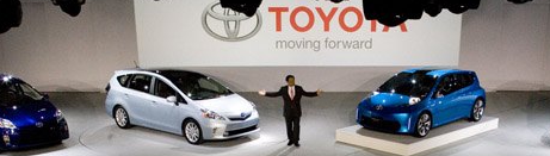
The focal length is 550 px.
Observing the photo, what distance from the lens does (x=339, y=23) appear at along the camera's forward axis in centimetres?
1270

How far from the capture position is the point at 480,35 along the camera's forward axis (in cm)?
1303

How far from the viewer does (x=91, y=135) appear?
955cm

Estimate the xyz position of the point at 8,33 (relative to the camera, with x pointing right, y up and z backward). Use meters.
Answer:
(-6.15, 1.02, -13.09)

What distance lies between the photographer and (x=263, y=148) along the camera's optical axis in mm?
8738

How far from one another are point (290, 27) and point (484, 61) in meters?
4.80

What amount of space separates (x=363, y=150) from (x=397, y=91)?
1.32 meters

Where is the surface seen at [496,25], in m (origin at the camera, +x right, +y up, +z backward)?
(5.28, 1.25, -12.99)

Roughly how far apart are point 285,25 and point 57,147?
19.0 feet

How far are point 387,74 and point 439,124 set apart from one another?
4.03 m

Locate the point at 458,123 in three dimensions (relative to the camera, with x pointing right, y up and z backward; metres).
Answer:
(3.24, -0.80, -9.64)

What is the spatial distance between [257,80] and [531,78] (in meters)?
6.71

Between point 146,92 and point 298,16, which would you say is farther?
point 298,16

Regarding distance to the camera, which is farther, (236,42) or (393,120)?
(236,42)

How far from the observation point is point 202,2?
41.4ft

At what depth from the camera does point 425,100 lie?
8844 millimetres

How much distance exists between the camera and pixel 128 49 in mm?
13132

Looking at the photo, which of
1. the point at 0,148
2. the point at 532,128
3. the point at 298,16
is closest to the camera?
the point at 0,148

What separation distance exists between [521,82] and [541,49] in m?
0.92

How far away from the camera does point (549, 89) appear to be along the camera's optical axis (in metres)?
13.4

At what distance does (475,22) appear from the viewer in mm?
12951

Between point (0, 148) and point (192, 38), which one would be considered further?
point (192, 38)

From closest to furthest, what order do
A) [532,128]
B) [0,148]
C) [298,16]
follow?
[0,148]
[532,128]
[298,16]
